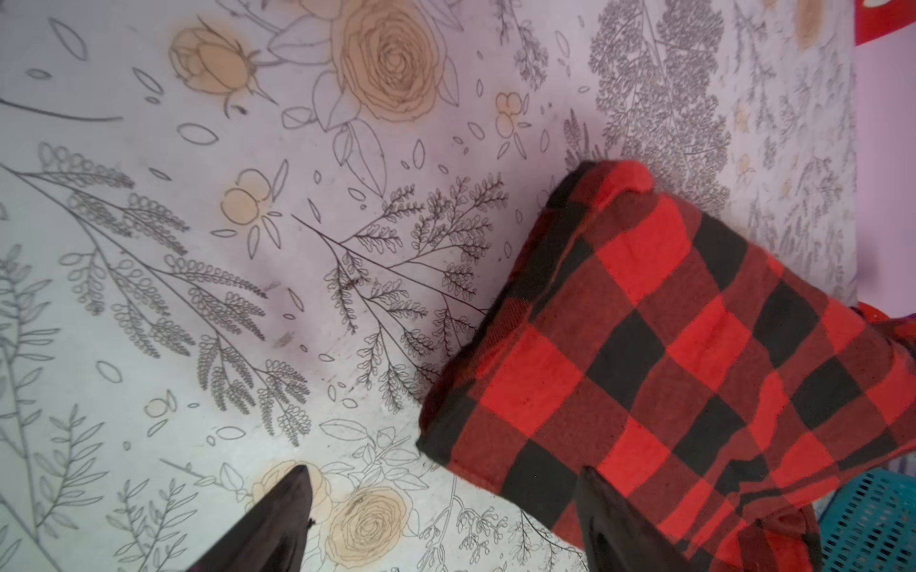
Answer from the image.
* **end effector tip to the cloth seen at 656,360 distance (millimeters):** 141
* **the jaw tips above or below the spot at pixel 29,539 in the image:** above
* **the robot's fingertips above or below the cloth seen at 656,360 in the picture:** below
